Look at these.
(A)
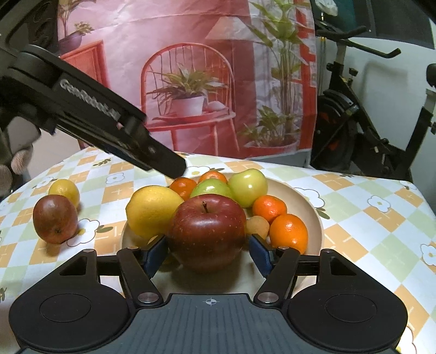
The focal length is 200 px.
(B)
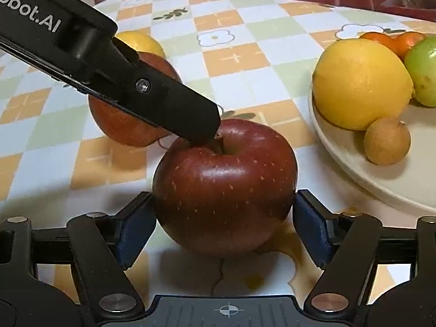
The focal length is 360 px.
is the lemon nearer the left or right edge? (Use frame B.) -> Right
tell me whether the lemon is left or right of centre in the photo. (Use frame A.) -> Left
